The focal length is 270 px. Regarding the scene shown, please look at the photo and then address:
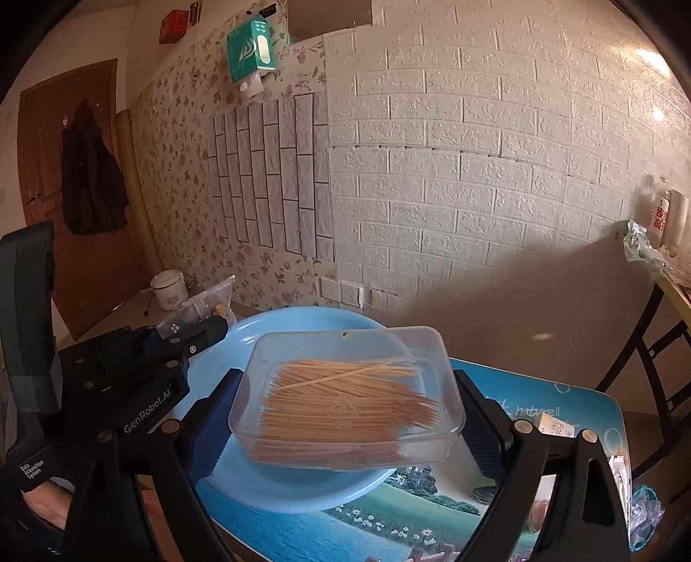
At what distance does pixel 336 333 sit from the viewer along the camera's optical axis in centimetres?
13.1

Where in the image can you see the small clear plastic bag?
[207,302]

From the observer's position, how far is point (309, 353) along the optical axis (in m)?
0.13

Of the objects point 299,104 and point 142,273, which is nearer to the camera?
point 299,104

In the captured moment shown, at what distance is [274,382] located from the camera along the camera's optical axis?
116 mm

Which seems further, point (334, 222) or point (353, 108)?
point (334, 222)

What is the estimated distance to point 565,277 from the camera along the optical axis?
0.56 m

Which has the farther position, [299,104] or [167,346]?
[299,104]

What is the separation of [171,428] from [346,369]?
0.08 meters

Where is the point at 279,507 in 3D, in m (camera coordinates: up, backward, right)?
(-0.147, -0.137, -0.046)

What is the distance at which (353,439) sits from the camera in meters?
0.09

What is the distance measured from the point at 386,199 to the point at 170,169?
4.193ft

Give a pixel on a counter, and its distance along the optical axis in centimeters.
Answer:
(561, 397), 28.6 centimeters

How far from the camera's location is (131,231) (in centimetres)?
150.8

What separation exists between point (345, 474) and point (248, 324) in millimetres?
217

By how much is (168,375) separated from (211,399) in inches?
1.48

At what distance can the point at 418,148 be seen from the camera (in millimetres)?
610

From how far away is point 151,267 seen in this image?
67.37 inches

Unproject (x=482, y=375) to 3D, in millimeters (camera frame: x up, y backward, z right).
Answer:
(-119, -350, 206)

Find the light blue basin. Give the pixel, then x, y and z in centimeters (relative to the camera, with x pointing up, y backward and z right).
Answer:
[302,320], at (-3.1, -34.5, -5.8)
